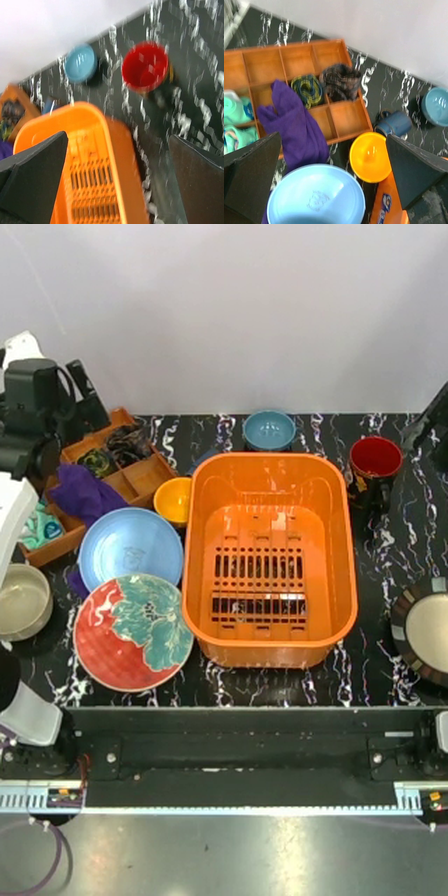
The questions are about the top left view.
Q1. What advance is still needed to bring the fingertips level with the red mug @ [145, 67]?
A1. 297 millimetres.

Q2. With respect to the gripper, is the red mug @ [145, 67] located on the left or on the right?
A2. Right.

